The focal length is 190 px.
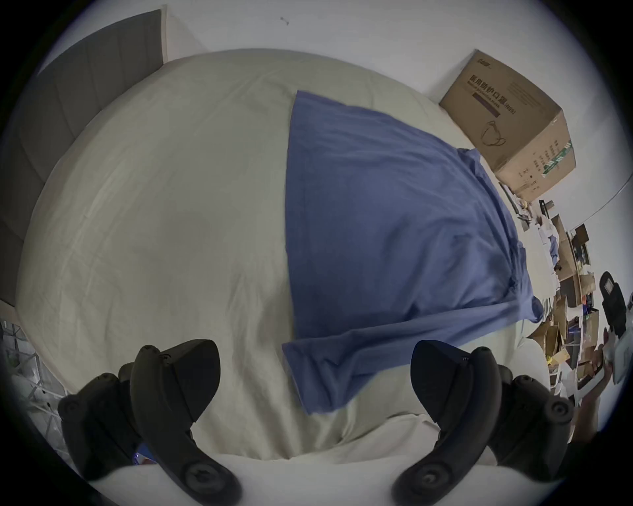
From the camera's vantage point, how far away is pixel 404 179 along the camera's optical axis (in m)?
0.232

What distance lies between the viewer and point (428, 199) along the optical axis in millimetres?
233

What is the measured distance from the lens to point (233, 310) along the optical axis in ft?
0.422

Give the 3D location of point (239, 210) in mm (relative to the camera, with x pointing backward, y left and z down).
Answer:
(-158, 70, -39)

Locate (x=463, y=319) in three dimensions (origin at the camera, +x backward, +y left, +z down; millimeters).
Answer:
(-180, -186, 83)

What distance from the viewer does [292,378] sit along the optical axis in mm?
122

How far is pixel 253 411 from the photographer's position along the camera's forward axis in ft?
0.348

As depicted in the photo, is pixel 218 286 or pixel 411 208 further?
pixel 411 208

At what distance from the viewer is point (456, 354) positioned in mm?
53

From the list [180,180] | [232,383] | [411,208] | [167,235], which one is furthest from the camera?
[411,208]

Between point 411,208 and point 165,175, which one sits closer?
point 165,175

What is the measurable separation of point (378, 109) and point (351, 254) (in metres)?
0.373

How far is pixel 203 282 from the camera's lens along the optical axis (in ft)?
0.425

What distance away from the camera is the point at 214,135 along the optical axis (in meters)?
0.186

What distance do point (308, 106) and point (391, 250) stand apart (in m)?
0.273

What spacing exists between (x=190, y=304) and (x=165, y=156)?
18.7 cm

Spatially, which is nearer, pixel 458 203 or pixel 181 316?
pixel 181 316

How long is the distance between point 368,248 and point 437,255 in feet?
0.336

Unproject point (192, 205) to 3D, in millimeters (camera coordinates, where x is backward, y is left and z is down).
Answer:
(-149, 118, -46)

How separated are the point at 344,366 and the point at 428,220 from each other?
200 millimetres

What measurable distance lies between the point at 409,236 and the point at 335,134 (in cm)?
17.5

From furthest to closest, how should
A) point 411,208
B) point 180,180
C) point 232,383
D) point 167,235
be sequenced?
point 411,208
point 180,180
point 167,235
point 232,383

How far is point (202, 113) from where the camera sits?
199 millimetres
